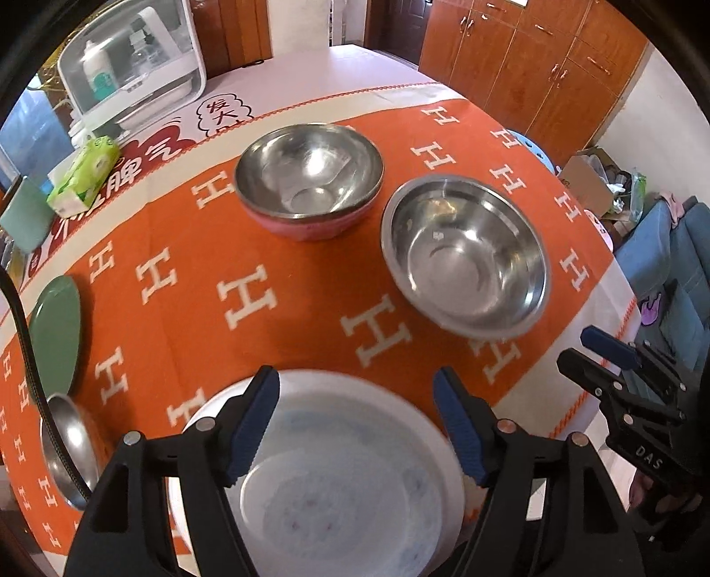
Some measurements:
Of point (133, 326) and point (257, 458), the more remote from the camera is point (133, 326).
As the crow flies, point (133, 326) to point (141, 158) is 11.7 in.
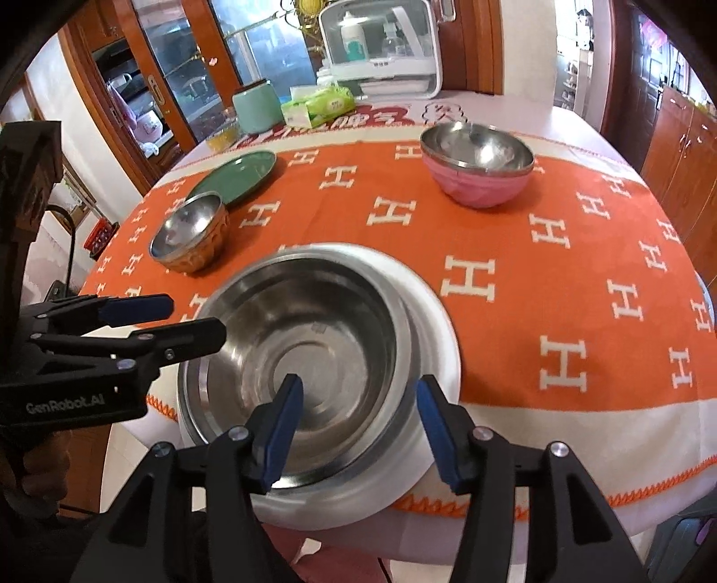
Of point (426, 341) and point (162, 393), the more remote from the camera is point (162, 393).
As the crow flies, point (162, 393) to point (426, 341) is 9.8 in.
